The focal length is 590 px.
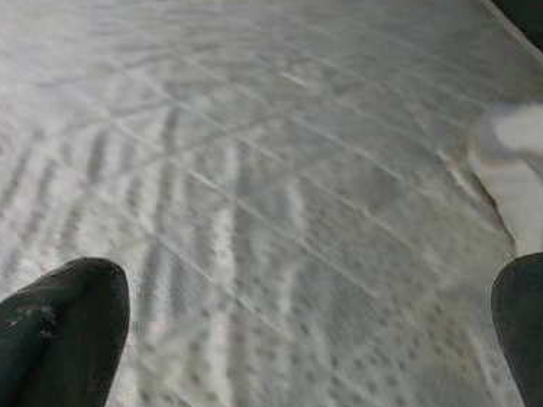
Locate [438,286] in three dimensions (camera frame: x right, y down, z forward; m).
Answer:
(0.155, 0.077, 0.543)

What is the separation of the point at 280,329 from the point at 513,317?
38.1 centimetres

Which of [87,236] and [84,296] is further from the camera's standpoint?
[87,236]

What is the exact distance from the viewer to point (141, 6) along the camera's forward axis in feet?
3.140

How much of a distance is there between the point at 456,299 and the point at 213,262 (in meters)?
0.225

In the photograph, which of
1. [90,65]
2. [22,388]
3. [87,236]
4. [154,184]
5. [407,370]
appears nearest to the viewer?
[22,388]

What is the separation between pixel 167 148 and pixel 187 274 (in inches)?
7.69

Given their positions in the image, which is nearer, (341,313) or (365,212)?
(341,313)

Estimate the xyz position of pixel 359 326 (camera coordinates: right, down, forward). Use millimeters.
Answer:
(73, 103, 482)

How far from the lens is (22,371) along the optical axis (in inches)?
2.49

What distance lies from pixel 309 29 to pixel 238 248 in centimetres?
56.7

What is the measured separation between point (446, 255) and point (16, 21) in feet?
2.168

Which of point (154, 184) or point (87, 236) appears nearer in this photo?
point (87, 236)

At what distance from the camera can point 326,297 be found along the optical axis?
503 millimetres

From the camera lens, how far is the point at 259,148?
67.8cm

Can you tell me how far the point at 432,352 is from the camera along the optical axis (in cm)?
47.5

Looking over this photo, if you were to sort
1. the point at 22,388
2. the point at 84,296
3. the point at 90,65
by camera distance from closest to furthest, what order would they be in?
the point at 22,388, the point at 84,296, the point at 90,65

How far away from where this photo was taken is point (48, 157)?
1.970 feet

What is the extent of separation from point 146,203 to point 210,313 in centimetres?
15.0

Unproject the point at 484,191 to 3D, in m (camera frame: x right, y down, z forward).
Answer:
(0.249, -0.013, 0.689)

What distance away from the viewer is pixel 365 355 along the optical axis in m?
0.459

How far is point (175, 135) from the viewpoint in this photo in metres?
0.671

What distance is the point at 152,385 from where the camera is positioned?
1.327 feet
